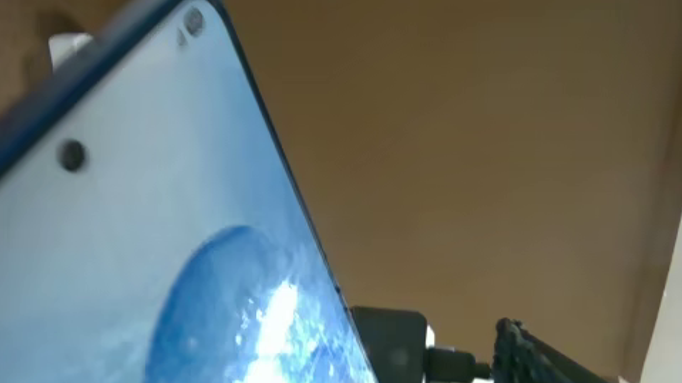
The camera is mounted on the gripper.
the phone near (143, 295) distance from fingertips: 46 mm.
